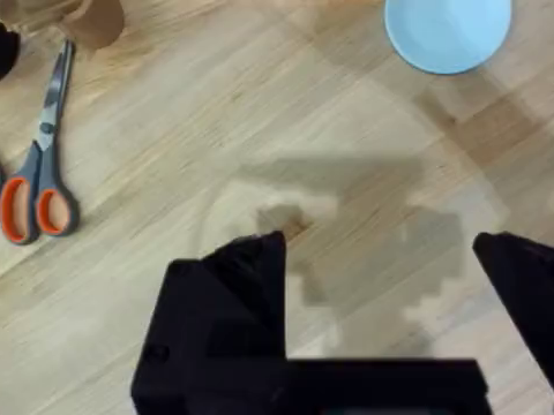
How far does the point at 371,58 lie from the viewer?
404 mm

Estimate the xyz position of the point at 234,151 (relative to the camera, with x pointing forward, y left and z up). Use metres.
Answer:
(0.415, 0.041, 0.055)

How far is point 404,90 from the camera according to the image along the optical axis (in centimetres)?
40.1

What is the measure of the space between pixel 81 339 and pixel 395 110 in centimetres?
38.6

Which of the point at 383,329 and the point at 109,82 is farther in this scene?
the point at 109,82

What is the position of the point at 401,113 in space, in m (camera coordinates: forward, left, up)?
(0.401, -0.119, 0.090)

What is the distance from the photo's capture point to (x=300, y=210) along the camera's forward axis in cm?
40.9

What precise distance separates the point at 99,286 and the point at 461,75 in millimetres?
409

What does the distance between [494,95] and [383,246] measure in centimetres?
17.6

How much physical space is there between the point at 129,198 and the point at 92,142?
69 mm

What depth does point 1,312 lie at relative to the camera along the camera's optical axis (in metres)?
0.44

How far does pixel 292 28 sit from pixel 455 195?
22.5cm

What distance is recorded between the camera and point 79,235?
16.90 inches

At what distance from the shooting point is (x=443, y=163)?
39.7cm

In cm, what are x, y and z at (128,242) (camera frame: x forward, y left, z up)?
(42.4, 14.9, -3.5)

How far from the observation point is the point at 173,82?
42.2 centimetres

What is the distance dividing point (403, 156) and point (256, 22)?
0.19m

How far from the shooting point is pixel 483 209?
1.288 ft

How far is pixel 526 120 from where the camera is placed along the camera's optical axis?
39.0 cm
